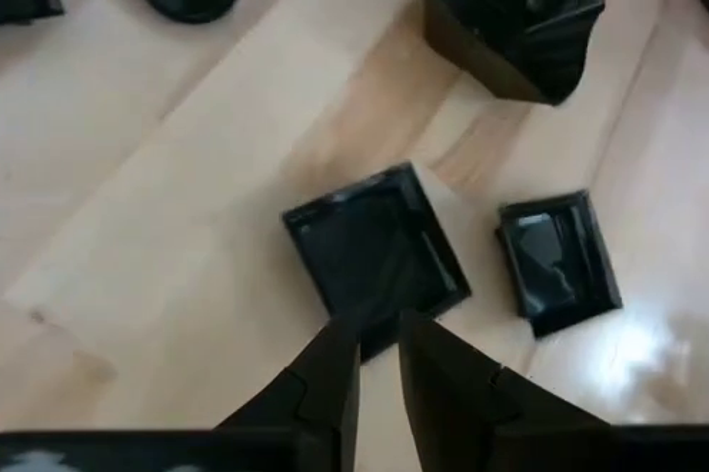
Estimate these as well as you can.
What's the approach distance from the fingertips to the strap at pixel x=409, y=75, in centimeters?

not in view

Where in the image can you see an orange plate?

not found

